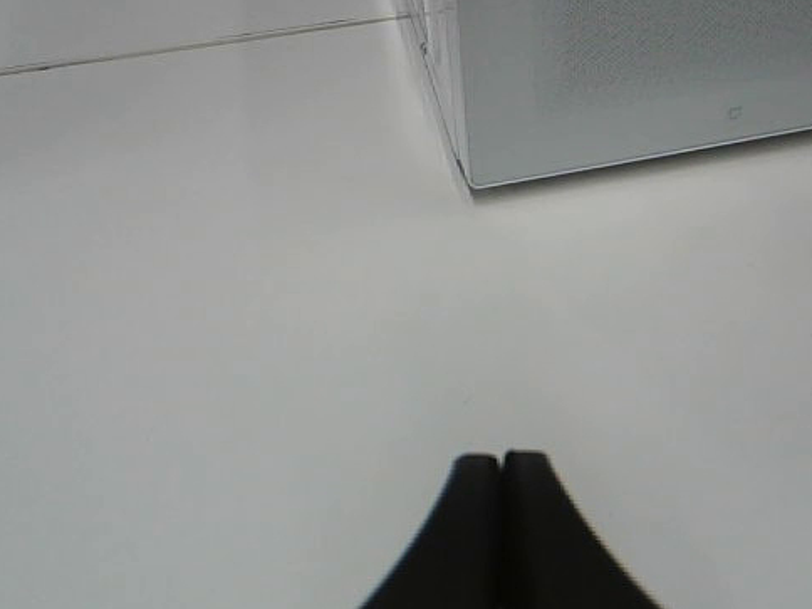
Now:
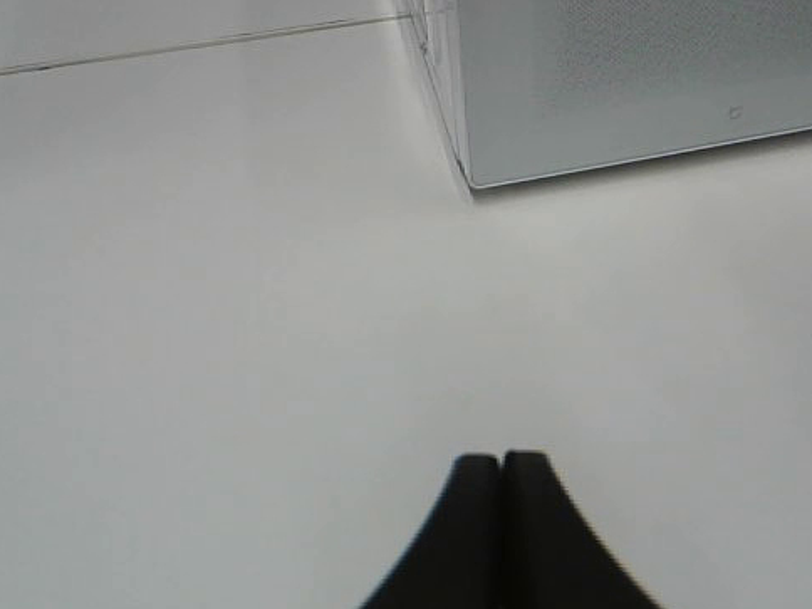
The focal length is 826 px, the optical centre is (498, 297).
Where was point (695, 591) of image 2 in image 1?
[694, 591]
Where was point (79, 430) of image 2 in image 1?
[79, 430]
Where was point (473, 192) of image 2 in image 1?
[473, 192]
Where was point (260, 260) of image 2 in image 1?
[260, 261]
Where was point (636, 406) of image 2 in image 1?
[636, 406]
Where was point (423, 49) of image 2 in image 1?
[423, 49]
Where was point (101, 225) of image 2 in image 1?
[101, 226]
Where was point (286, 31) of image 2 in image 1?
[286, 31]
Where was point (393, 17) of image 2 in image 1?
[393, 17]
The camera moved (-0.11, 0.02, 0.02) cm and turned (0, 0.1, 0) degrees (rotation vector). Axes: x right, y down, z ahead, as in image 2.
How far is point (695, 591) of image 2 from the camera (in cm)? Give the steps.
Same point in image 1: (694, 591)
Lens distortion: small
With the camera's turn undone = (694, 591) rotated by (0, -0.1, 0) degrees = (692, 591)
Disparity in x = 692 − 695 = -3 px, too small to triangulate
Depth ≈ 35.2 cm
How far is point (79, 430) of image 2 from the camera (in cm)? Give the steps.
Same point in image 1: (79, 430)
Lens distortion: small
With the camera's turn undone = (79, 430) rotated by (0, -0.1, 0) degrees = (77, 430)
Disparity in x = 77 − 79 = -2 px, too small to triangulate
Depth ≈ 41.7 cm
